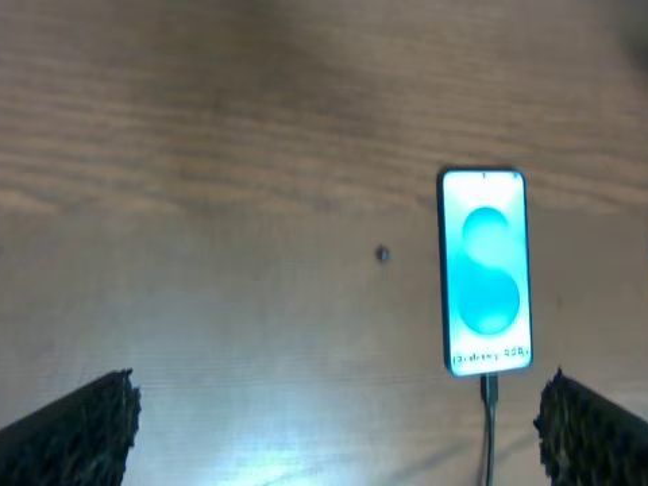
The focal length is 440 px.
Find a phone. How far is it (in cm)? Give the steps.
Location: (481, 191)
Endpoints: (480, 168), (489, 373)
Span in the image = √((489 − 480)² + (373 − 168)²) = 205 px
Physical span ≈ 16.2 cm
Distance = focal length × physical span ÷ span in the image = 440 × 16.2 ÷ 205 = 34.8 cm
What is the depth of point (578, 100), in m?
0.38
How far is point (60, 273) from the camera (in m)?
0.27
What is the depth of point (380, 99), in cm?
33.3
